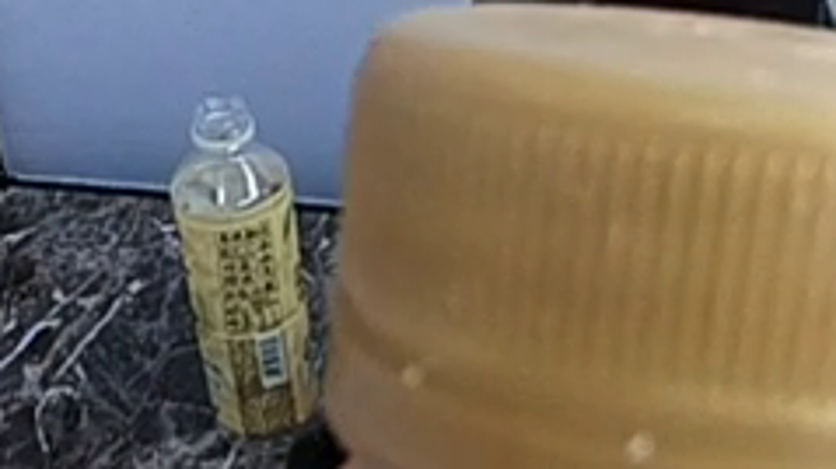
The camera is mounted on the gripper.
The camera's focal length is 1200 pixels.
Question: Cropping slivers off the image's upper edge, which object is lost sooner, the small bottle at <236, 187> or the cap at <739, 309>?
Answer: the small bottle

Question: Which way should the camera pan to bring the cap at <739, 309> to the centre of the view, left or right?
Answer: right

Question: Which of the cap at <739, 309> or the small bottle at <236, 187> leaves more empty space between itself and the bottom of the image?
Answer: the small bottle

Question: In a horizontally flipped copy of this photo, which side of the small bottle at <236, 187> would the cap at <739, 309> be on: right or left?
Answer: left

